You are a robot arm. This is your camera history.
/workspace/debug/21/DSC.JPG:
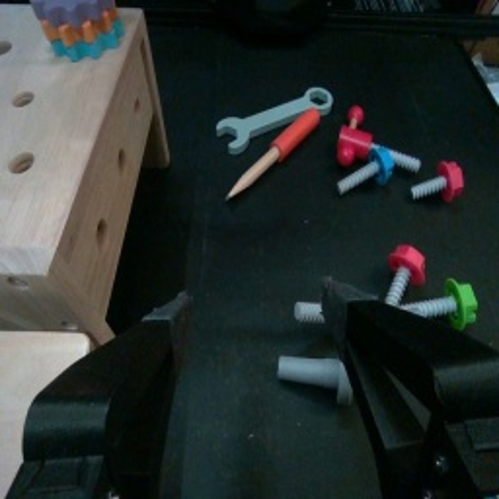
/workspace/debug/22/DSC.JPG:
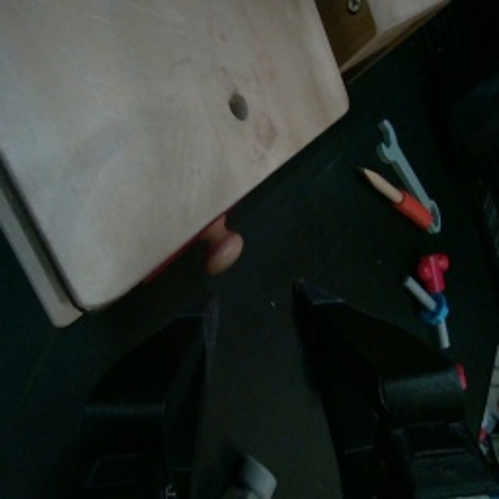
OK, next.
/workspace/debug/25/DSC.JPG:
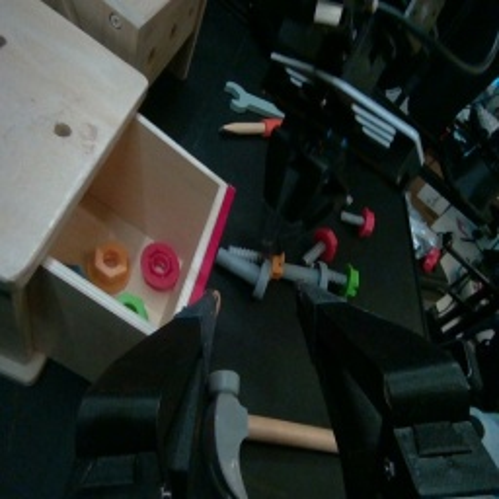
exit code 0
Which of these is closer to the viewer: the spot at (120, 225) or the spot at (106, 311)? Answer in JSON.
{"value": "spot at (106, 311)"}
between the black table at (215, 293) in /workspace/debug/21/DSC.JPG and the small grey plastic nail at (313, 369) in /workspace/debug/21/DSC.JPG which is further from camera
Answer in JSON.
{"value": "black table"}
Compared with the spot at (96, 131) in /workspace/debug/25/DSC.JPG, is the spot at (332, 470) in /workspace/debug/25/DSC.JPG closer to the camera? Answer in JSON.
{"value": false}
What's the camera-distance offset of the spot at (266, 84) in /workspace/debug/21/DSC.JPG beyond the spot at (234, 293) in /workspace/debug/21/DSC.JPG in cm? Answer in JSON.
{"value_cm": 15}
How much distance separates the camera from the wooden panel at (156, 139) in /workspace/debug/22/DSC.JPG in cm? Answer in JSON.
{"value_cm": 10}
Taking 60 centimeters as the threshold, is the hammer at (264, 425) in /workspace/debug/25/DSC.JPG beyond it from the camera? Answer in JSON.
{"value": false}
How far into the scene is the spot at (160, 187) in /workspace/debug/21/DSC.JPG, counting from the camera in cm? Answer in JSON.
{"value_cm": 35}
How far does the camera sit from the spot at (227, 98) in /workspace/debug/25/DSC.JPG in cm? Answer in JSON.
{"value_cm": 47}
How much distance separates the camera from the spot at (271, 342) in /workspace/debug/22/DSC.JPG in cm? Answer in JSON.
{"value_cm": 25}
